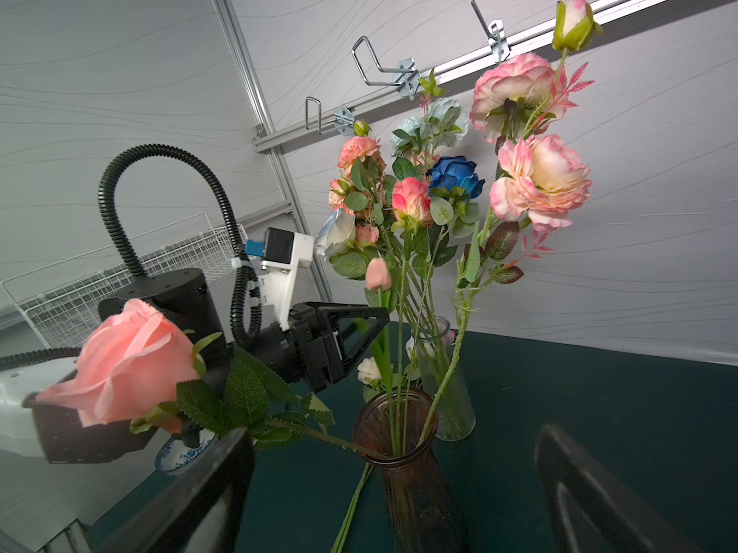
(1) Give the distance from the end effector fingertips to the vase at x=427, y=521.
Solution: 14.0 inches, roughly.
